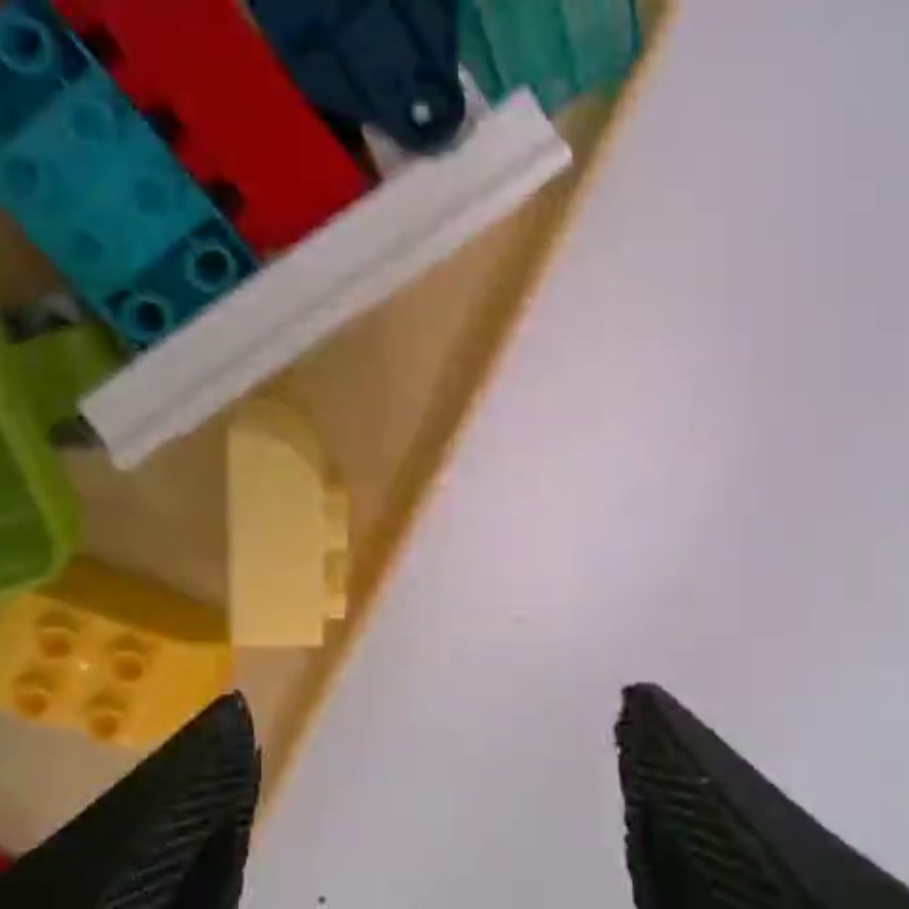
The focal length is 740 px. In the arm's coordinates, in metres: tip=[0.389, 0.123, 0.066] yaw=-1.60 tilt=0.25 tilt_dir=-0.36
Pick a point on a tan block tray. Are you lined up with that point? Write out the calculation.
Tan block tray: at (389, 392)
Spot straight below the gripper: (409, 522)
Error right in the image ~ -0.005 m
Error up in the image ~ 0.032 m
Image right, in the arm's axes = (cos(yaw), sin(yaw)) = (cos(-1.60), sin(-1.60)) = (-0.029, -1.000)
Image up, in the arm's axes = (-sin(yaw), cos(yaw)) = (1.000, -0.029)
Move = error right * image right + error up * image up = -0.005 * (-0.029, -1.000) + 0.032 * (1.000, -0.029) = (0.032, 0.004) m
Target = tip + move = (0.389, 0.123) + (0.032, 0.004) = (0.421, 0.127) m
Length of the move = sqrt(0.032**2 + 0.004**2) = 0.032 m
Lined up (within 0.02 m)? 0.032 >= 0.02, so no
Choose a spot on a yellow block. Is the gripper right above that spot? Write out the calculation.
Yellow block: at (106, 654)
Spot straight below the gripper: (409, 522)
Error right in the image ~ -0.069 m
Error up in the image ~ -0.024 m
Image right, in the arm's axes = (cos(yaw), sin(yaw)) = (cos(-1.60), sin(-1.60)) = (-0.029, -1.000)
Image up, in the arm's axes = (-sin(yaw), cos(yaw)) = (1.000, -0.029)
Move = error right * image right + error up * image up = -0.069 * (-0.029, -1.000) + (-0.024) * (1.000, -0.029) = (-0.022, 0.070) m
Target = tip + move = (0.389, 0.123) + (-0.022, 0.070) = (0.367, 0.193) m
Length of the move = sqrt((-0.022)**2 + 0.070**2) = 0.073 m
Lined up (within 0.02 m)? 0.073 >= 0.02, so no
